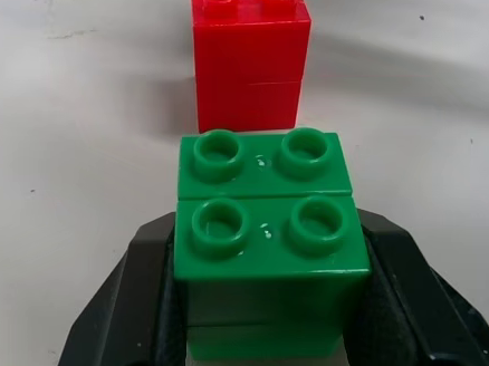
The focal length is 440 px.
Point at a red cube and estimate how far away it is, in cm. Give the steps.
Location: (249, 40)
Endpoints: (193, 47), (308, 41)
Apparent size = sqrt((308 - 193)**2 + (47 - 41)**2) = 115 px
Real size ~ 3.0 cm
Distance = focal length * real size / apparent size = 440 * 3.0 / 115 = 11.5 cm
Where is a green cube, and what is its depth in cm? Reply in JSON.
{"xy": [268, 236], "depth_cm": 7.5}
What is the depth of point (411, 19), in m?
0.176
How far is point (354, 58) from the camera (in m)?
0.158
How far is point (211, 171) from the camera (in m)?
0.082
